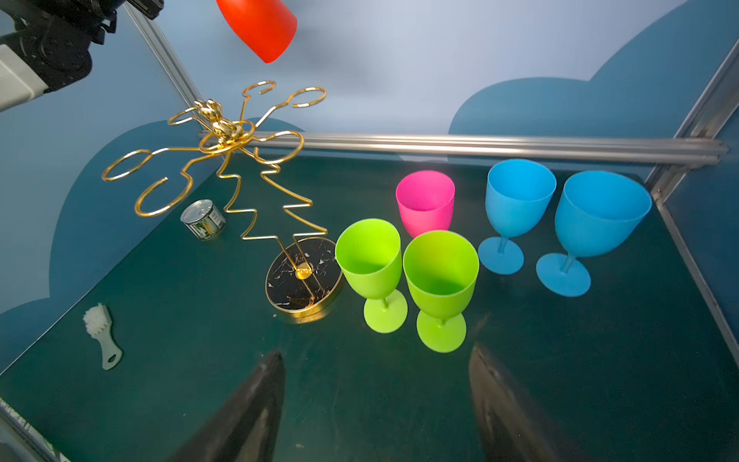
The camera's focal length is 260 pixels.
In reality, the small can is 96 millimetres wide.
The segment joining the small can at 201,217 and the white brush at 98,323 has a length of 261 millimetres.
